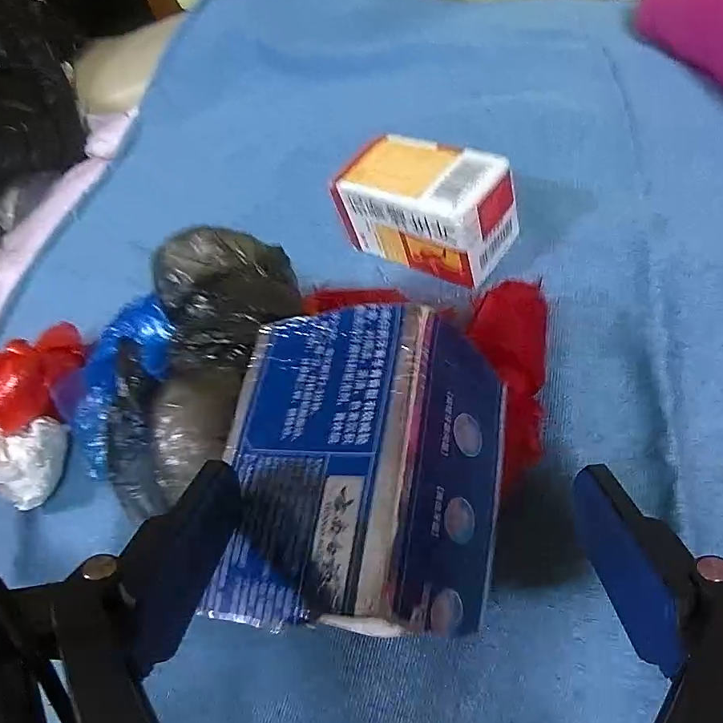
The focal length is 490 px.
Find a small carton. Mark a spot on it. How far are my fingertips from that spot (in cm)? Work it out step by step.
Where the fingertips would meet: pixel (406, 466), depth ≈ 12.9 cm
Small carton: pixel (431, 208), depth ≈ 20.8 cm
Ahead = object depth − fingertip depth = 20.8 − 12.9 = 7.9 cm
Right of the fingertips ≈ 1.2 cm
Down from the fingertips ≈ -8.9 cm
Straight-line distance = √(ahead² + right² + down²) = √(7.9² + 1.2² + (-8.9)²) = 12.0 cm
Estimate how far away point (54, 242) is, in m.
0.400
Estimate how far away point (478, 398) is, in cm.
14.2
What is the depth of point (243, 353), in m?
0.160
